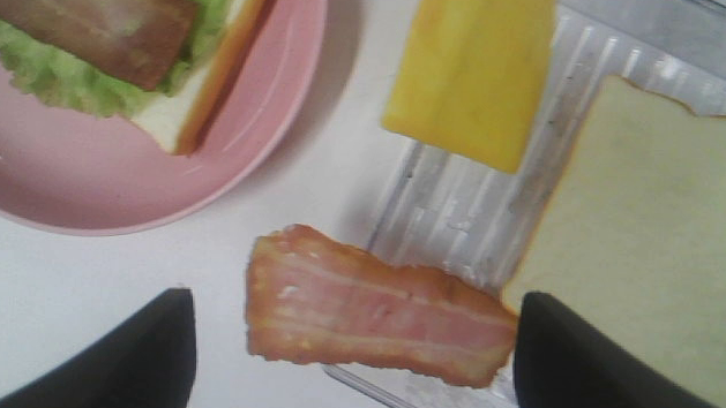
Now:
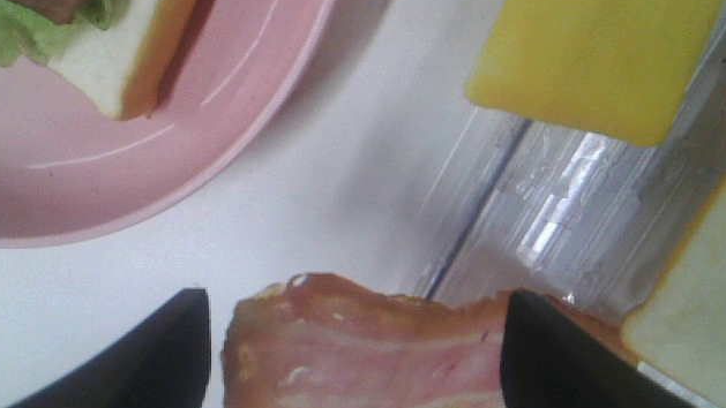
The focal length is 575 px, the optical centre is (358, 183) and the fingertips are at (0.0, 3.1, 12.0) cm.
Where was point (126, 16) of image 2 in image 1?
[183, 89]
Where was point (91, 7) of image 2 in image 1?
[162, 84]
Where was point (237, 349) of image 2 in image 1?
[255, 269]
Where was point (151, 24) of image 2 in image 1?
[199, 94]
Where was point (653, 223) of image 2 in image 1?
[522, 228]
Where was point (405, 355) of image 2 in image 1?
[355, 289]
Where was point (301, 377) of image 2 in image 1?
[291, 293]
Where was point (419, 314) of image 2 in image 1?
[362, 260]
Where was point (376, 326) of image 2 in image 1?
[336, 264]
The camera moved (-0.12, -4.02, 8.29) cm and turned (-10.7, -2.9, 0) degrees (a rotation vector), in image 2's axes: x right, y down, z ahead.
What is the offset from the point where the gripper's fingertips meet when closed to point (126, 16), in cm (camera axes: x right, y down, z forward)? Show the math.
In image 1: (183, 89)
Lens distortion: small
With the camera's turn undone = (183, 89) rotated by (10.7, 2.9, 0) degrees = (207, -24)
Disparity in x = 207 - 126 = 81 px
Pixels from centre = 207 - 358 = -151 px
Depth = (focal length * move right - pixels from centre * move ahead) / disparity = (575 * (-0.12) - (-151) * 8.29) / 81 = (-69 - (-1251.79)) / 81 = 1182.79 / 81 = 14.6 cm
Right of the camera = (x - centre x) * depth / focal length = (126 - 358) * 14.6 / 575 = -5.9 cm
Down from the camera = (y - centre y) * depth / focal length = (16 - 183) * 14.6 / 575 = -4.2 cm
From the fingertips = (right, down, depth) - fingertips = (-5.9, -4.2, 14.6) - (0.0, 3.1, 12.0) = (-5.9, -7.3, 2.6) cm
Would closing now pinch that exact spot? no
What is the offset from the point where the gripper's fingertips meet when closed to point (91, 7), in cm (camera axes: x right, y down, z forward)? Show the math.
In image 1: (162, 84)
Lens distortion: small
With the camera's turn undone = (162, 84) rotated by (10.7, 2.9, 0) degrees = (185, -29)
Disparity in x = 185 - 91 = 94 px
Pixels from centre = 185 - 358 = -173 px
Depth = (focal length * move right - pixels from centre * move ahead) / disparity = (575 * (-0.12) - (-173) * 8.29) / 94 = (-69 - (-1434.17)) / 94 = 1365.17 / 94 = 14.5 cm
Right of the camera = (x - centre x) * depth / focal length = (91 - 358) * 14.5 / 575 = -6.7 cm
Down from the camera = (y - centre y) * depth / focal length = (7 - 183) * 14.5 / 575 = -4.4 cm
From the fingertips = (right, down, depth) - fingertips = (-6.7, -4.4, 14.5) - (0.0, 3.1, 12.0) = (-6.7, -7.5, 2.5) cm
Would closing now pinch that exact spot? no
